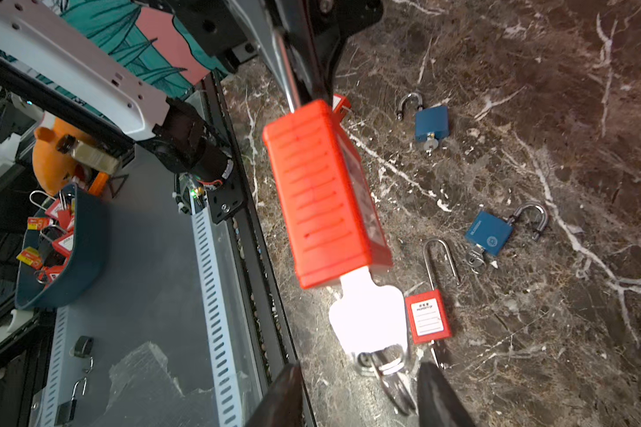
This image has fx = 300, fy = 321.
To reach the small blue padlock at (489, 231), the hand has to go right.
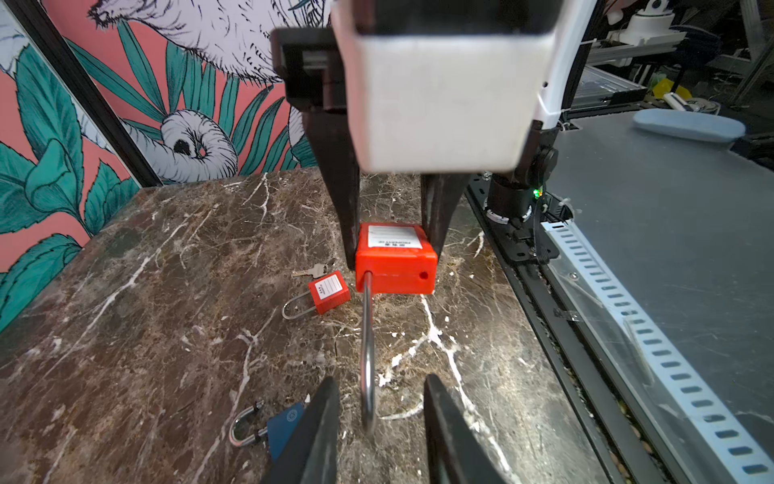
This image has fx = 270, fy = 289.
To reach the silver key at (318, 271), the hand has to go left.
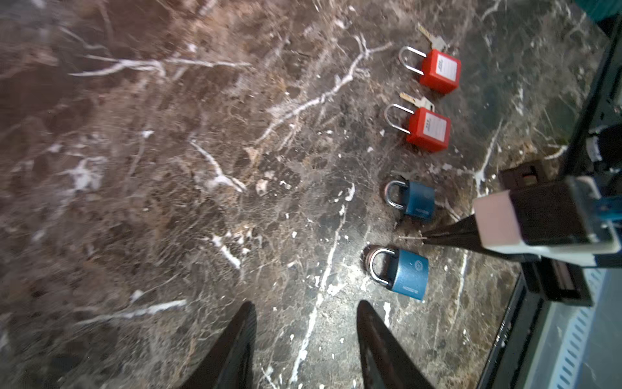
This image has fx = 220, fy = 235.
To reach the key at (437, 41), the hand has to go right.
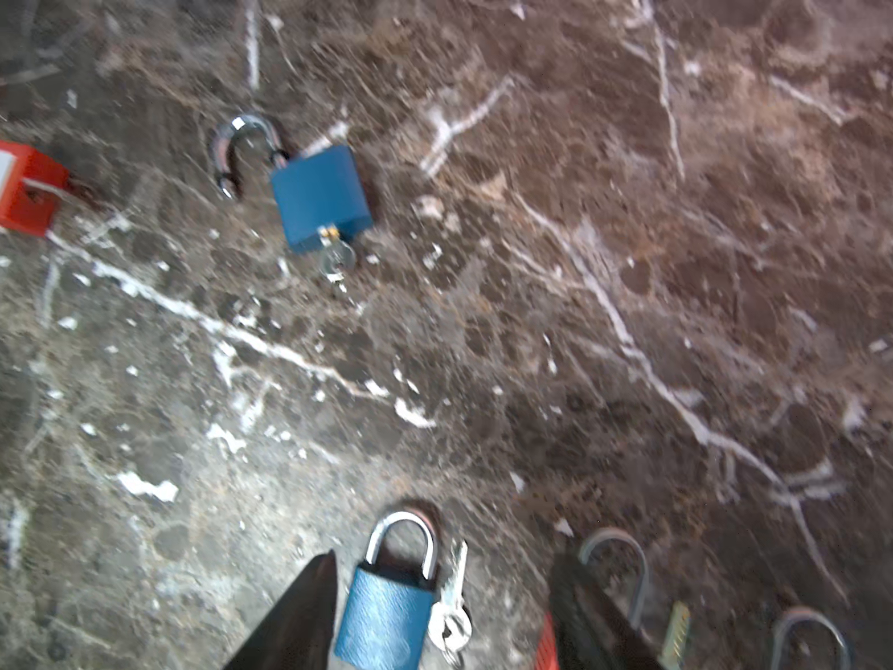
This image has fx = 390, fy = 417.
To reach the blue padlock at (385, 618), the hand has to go left.
